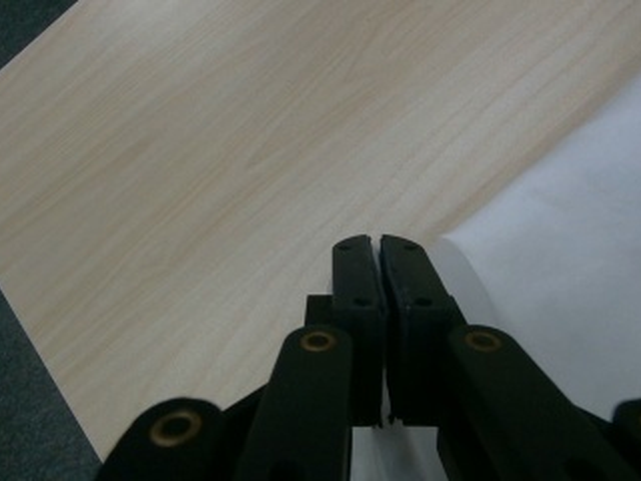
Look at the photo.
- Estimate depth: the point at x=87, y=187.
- 27.1 cm
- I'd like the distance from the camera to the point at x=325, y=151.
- 24.3 cm
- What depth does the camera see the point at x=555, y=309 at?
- 20.4 cm
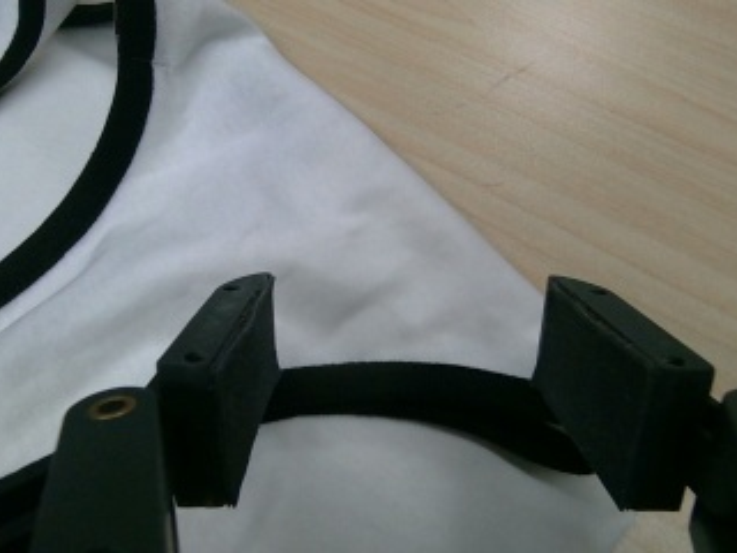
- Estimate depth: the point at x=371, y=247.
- 13.8 cm
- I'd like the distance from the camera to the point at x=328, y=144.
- 15.1 cm
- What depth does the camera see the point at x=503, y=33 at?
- 17.0 cm
